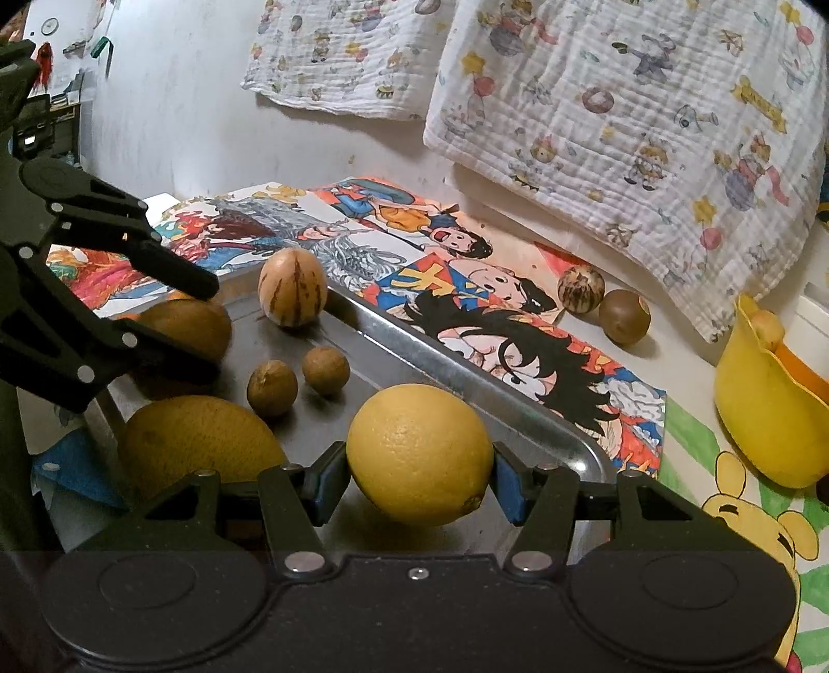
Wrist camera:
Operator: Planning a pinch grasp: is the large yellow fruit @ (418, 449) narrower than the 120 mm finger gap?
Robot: yes
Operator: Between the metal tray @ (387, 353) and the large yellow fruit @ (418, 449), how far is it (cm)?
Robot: 15 cm
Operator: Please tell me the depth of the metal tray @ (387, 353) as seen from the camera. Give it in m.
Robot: 0.26 m
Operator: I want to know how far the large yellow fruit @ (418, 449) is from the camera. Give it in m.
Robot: 0.12 m
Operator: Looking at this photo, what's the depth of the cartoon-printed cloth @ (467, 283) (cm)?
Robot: 36 cm
